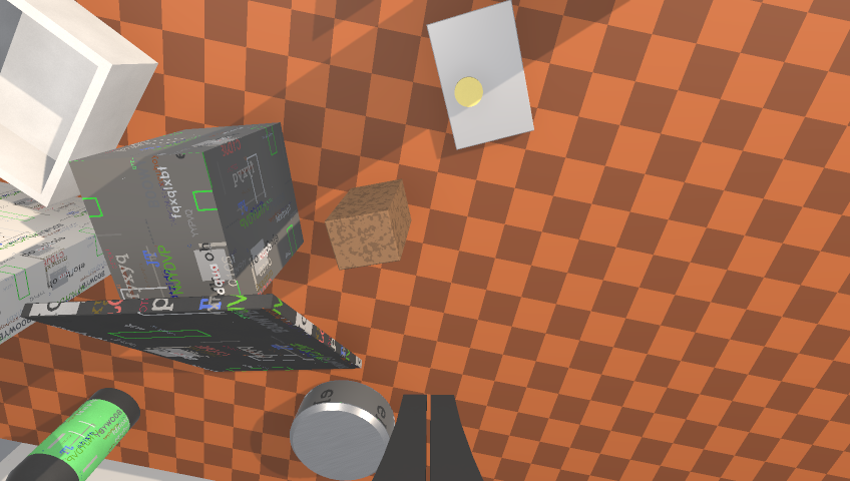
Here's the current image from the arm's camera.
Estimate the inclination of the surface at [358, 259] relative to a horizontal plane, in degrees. about 0°
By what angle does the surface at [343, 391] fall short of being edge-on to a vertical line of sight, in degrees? about 0°
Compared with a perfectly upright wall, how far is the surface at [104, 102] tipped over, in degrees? about 0°
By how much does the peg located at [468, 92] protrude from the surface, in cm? about 0.8 cm
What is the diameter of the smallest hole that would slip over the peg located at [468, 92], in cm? about 1.7 cm
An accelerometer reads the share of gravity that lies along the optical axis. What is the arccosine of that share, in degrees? about 23°
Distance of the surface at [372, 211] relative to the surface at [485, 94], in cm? about 10.5 cm
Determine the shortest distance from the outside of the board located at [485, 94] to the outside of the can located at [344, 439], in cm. about 21.4 cm
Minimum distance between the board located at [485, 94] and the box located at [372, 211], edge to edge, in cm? about 4.4 cm
